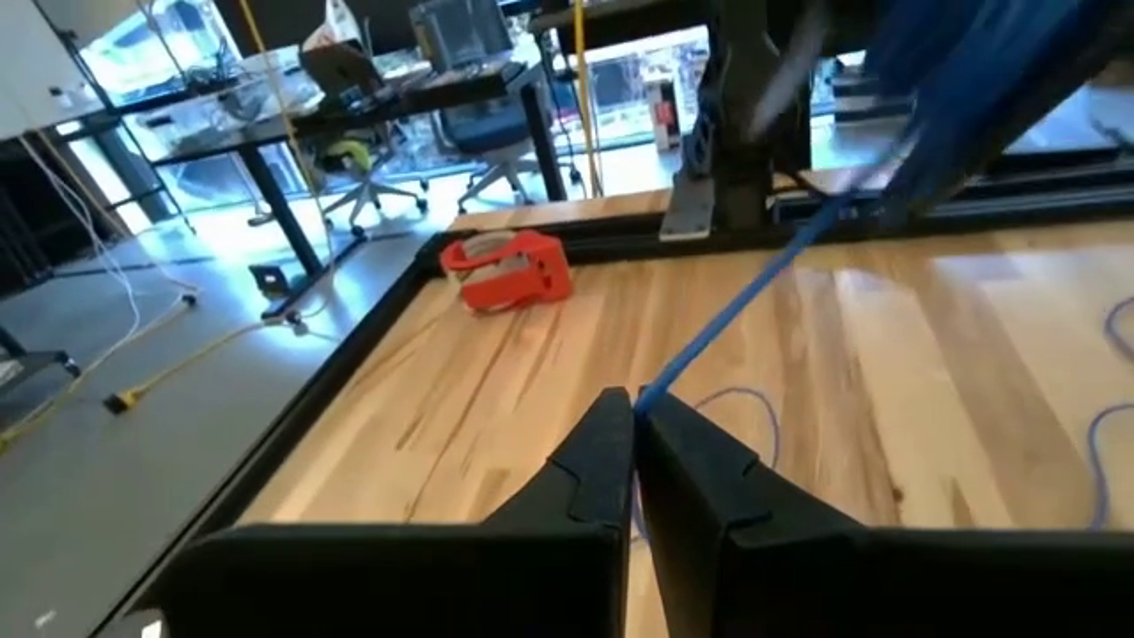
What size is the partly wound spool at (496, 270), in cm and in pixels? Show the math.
Actual size ≈ 11.6 cm
Edges: (451, 279), (564, 258)
Size in pixels = √((564 − 451)² + (279 − 258)²) = 115 px
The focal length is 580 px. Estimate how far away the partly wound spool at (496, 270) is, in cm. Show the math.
Depth = focal length × actual size ÷ size in pixels = 580 × 11.6 ÷ 115 = 58.5 cm
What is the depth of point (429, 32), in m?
1.904
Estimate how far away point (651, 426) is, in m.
0.089
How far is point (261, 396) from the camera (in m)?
2.154
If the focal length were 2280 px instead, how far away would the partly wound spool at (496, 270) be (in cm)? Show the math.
Depth = focal length × actual size ÷ size in pixels = 2280 × 11.6 ÷ 115 = 230.0 cm
